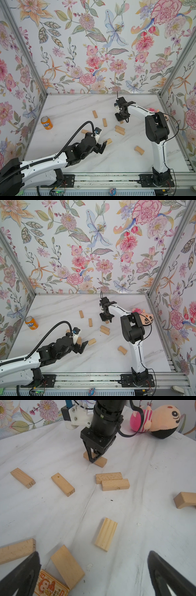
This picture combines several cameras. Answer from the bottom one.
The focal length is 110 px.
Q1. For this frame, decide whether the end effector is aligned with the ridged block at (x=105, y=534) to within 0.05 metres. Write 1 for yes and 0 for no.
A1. 0

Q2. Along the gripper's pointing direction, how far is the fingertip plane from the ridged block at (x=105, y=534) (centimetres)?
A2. 11.0 centimetres

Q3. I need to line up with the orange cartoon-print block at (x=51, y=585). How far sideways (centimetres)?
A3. left: 7.0 centimetres

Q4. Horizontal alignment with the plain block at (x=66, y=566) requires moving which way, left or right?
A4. left

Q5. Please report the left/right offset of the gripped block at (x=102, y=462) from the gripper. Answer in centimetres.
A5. right: 2.9 centimetres

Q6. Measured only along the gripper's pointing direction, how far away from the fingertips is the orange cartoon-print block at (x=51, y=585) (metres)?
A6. 0.039 metres

